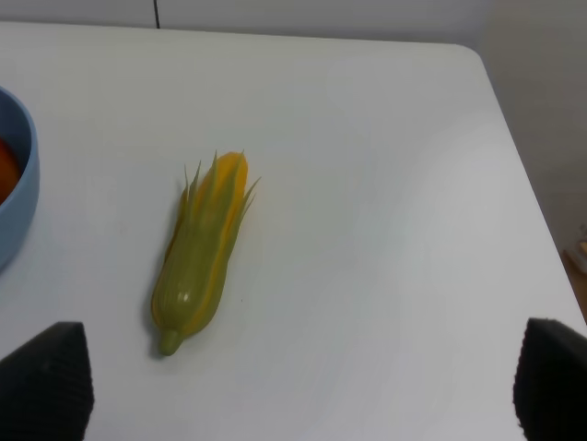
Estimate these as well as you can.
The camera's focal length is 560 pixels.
Please report the distance between the lens and the surface at [16, 321]. Answer in cm. Roughly is fine.
=> 42 centimetres
Find the depth of the surface at [5, 174]. Answer in cm. Roughly is fine.
=> 44 centimetres
Check whether the distance from the camera to the surface at [235, 197] is below 68 centimetres. (yes/no)
=> Yes
